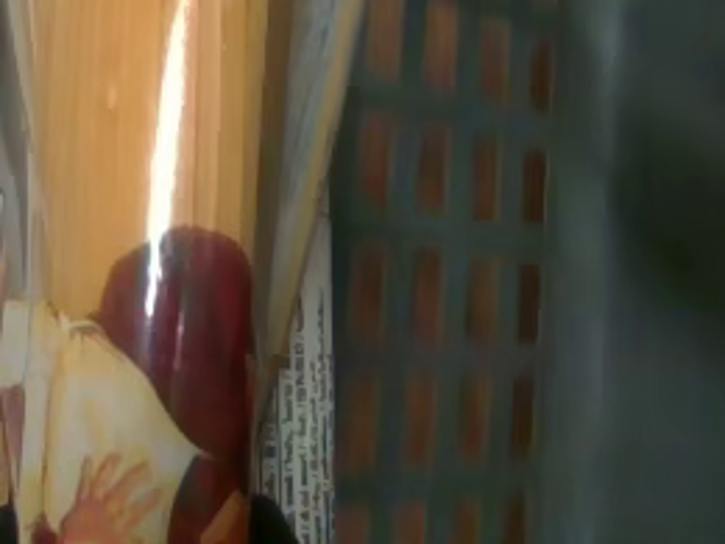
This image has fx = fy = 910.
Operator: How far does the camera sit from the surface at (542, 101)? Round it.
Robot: The surface at (542, 101) is at a depth of 30 cm.
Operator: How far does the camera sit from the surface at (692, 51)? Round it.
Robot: The surface at (692, 51) is at a depth of 30 cm.
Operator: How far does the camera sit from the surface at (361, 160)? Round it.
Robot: The surface at (361, 160) is at a depth of 25 cm.
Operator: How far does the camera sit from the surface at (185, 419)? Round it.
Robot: The surface at (185, 419) is at a depth of 7 cm.
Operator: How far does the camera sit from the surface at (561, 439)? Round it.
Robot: The surface at (561, 439) is at a depth of 31 cm.
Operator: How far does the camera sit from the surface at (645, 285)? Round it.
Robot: The surface at (645, 285) is at a depth of 30 cm.
